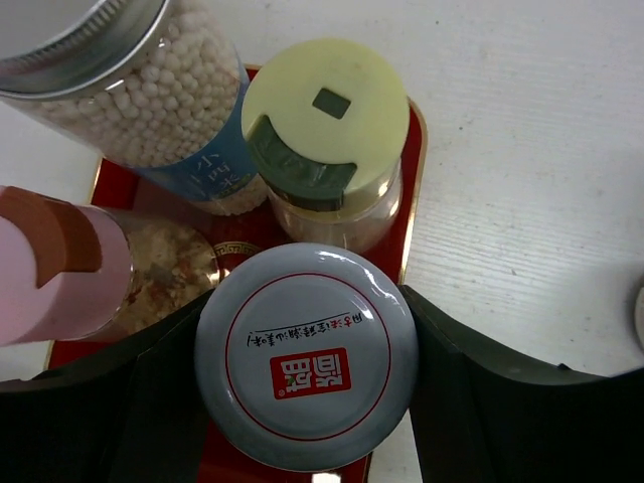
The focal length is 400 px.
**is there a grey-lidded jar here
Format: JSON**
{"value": true}

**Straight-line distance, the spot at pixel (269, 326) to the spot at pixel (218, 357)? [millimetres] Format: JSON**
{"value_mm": 16}

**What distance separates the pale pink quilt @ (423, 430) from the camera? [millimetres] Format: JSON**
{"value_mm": null}

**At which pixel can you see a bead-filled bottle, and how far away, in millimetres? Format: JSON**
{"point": [151, 96], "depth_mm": 94}

